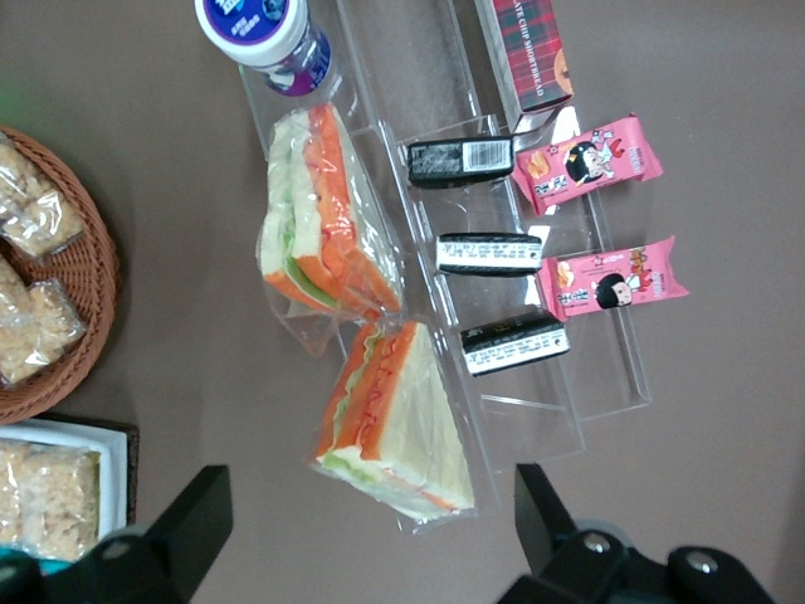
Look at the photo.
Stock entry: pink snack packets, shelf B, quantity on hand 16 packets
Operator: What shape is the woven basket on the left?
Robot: The woven basket looks round, with part of it cut off by the edge of the photo.
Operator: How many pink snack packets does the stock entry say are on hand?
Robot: The entry lists 16 packets on hand.
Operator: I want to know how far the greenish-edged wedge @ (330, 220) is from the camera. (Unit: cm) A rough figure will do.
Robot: ~25 cm
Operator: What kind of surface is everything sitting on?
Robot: Everything is on a plain, smooth grey-brown surface.
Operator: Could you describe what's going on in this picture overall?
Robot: A camera looks down at packaged snacks on a plain surface, with two wrapped sandwiches, pink packets and small black packets around clear plastic trays. A jar with a blue and white lid and a plaid box are at the top, while a brown basket and a separate tray on the left hold more wrapped food. Two black gripper fingers reach in from the bottom edge.
